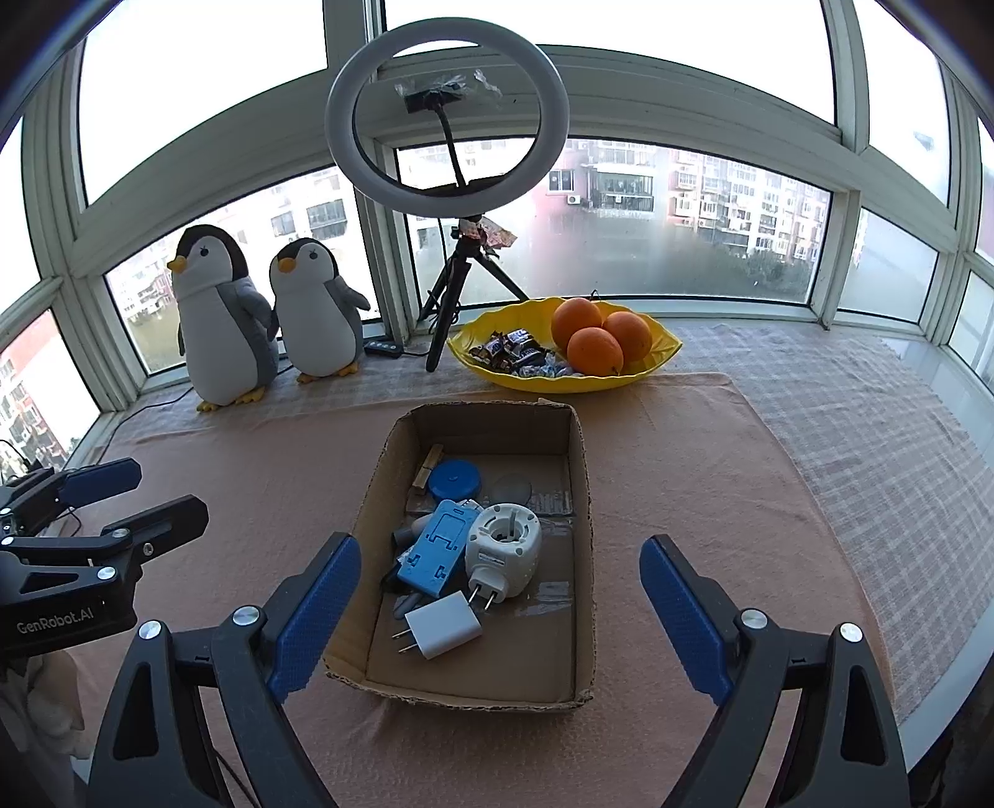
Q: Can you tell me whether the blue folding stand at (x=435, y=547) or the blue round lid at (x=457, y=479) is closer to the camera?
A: The blue folding stand
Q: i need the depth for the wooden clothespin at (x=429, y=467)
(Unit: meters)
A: 0.373 m
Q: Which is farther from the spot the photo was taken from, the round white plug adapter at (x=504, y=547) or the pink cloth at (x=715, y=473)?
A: The pink cloth
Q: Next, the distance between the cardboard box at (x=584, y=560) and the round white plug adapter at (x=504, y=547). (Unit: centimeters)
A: 5.8 cm
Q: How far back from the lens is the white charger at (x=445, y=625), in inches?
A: 9.6 in
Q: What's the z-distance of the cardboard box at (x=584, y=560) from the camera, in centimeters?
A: 26.0 cm
